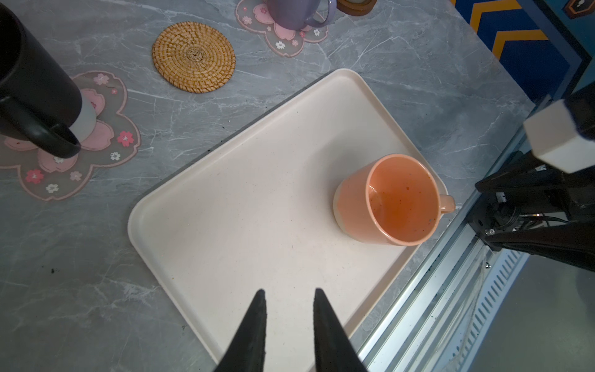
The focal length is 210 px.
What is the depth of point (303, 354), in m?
0.24
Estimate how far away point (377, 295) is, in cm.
27.2
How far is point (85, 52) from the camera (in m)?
0.26
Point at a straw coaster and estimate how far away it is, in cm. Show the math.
Position in the image: (193, 52)
Opposite edges: (160, 34), (228, 79)
Size in the image = √((228 − 160)² + (79 − 34)²) = 82 px
True size ≈ 10.8 cm
Distance = focal length × true size ÷ size in the image = 210 × 10.8 ÷ 82 = 27.7 cm
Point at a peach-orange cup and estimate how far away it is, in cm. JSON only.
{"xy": [389, 203], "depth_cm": 28.6}
